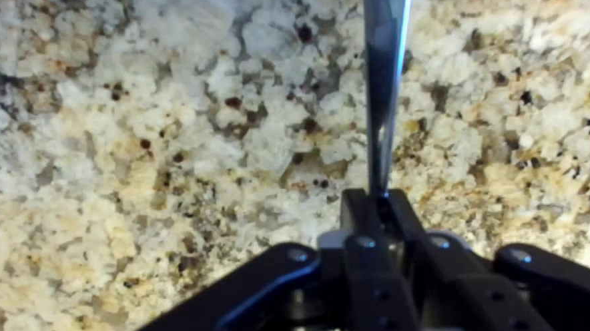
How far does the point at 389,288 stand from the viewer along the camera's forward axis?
0.327 feet

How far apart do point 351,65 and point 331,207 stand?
0.209 feet

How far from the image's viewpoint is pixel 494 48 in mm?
209

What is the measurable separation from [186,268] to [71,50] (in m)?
0.105

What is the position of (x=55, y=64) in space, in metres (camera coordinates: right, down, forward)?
(-0.094, -0.040, 0.191)

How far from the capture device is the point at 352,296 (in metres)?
0.097

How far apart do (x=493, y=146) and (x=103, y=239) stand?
0.591 ft

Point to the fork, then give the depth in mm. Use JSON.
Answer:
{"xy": [388, 30], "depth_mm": 135}

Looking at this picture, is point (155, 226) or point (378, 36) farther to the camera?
point (155, 226)

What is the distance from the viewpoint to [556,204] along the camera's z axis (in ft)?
0.772

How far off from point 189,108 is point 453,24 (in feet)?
0.373

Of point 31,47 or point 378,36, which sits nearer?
point 378,36

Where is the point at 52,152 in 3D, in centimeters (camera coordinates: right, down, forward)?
(-10.0, -0.5, 20.2)

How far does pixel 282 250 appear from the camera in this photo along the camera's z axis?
4.72 inches

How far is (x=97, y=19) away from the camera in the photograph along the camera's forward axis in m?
0.188

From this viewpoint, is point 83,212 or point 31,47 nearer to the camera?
point 31,47

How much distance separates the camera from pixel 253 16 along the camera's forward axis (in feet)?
0.638

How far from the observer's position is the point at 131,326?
230mm
